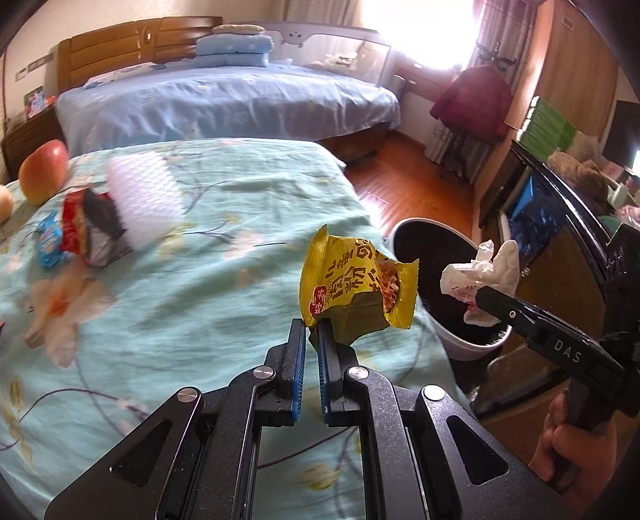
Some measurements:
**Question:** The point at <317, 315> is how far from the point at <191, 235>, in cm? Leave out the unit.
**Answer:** 14.5

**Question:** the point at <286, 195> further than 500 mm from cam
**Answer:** no

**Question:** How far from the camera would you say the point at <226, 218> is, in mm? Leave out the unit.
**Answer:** 218

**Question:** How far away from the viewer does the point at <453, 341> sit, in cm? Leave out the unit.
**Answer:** 19.2

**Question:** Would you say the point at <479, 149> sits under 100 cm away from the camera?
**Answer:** no

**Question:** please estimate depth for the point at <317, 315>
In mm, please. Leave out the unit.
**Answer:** 108

